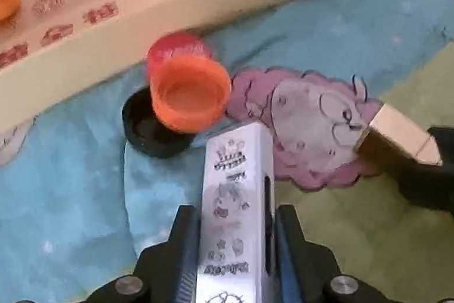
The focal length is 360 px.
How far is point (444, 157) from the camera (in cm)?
12.7
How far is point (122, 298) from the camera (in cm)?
7.1
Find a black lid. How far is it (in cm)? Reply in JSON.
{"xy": [146, 133], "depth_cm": 13.6}
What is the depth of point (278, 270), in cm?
10.8
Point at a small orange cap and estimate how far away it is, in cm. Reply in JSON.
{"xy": [191, 87], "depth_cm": 14.1}
